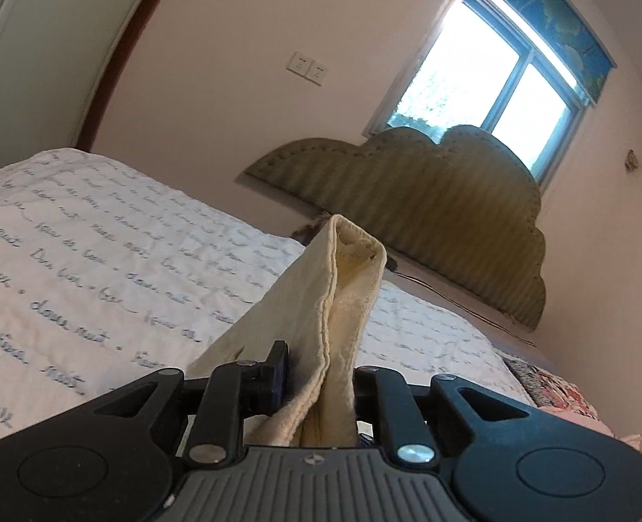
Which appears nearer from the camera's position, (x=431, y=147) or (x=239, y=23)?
(x=239, y=23)

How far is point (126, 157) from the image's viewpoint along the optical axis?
1398 millimetres

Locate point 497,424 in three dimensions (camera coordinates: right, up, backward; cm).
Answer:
(4.0, -3.6, -6.6)

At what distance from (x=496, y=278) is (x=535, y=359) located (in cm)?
60.9

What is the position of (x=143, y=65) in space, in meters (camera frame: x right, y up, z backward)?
(-0.772, 0.862, -1.244)

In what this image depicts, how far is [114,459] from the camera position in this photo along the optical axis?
5.2cm

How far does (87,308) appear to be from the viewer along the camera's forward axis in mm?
328

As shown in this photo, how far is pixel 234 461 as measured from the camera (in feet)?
0.195

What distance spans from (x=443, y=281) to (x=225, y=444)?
6.224 feet

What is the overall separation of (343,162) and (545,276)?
161.4 cm

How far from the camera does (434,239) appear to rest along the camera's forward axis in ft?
5.800

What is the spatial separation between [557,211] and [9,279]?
2.460 meters

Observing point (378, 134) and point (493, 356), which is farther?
point (378, 134)

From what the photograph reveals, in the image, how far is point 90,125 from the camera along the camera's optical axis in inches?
49.95

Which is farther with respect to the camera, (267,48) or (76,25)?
(267,48)

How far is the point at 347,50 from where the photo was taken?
1380 mm

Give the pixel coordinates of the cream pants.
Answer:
[341, 310]

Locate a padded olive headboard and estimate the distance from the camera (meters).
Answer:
(436,215), 1.712 meters

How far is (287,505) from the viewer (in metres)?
0.049

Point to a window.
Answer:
[484, 87]
